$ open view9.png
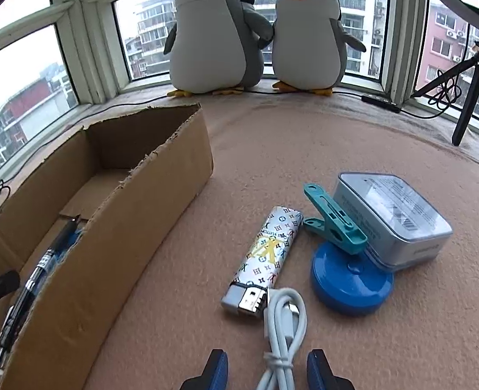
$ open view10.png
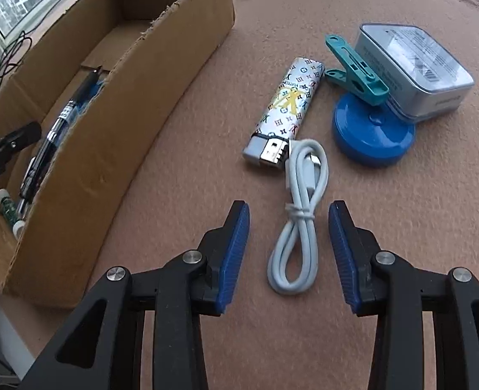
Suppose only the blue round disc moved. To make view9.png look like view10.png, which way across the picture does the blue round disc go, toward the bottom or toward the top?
Toward the top
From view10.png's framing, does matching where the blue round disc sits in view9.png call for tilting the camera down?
No
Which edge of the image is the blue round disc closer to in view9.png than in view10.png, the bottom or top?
Bottom
